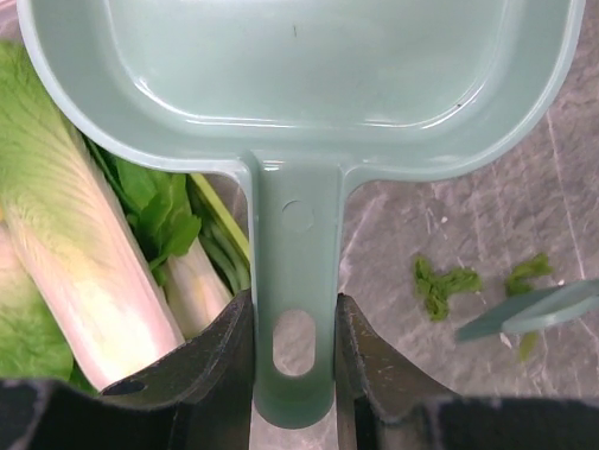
Can you tell how far pixel (547, 141) is from the camera? Approx. 52.2 cm
Please compare pixel (233, 84) and pixel (424, 207) and say which is nearer to the camera. Pixel (233, 84)
What is the true 3D distance from pixel (424, 207) to pixel (233, 84)? Approx. 39.9 cm
